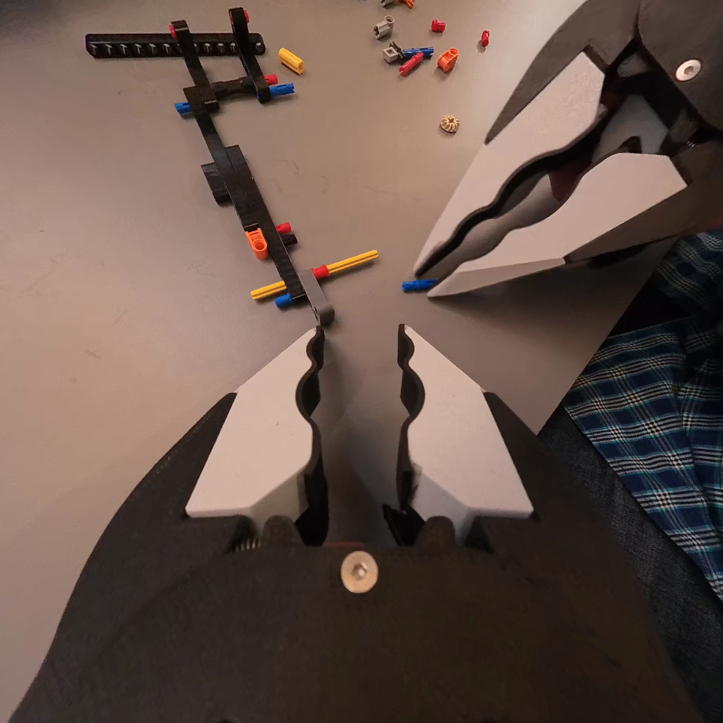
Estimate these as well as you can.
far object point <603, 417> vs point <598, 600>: point <603, 417>
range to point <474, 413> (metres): 0.085
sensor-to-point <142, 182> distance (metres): 0.167
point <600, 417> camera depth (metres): 0.197
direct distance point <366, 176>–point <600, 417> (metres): 0.215
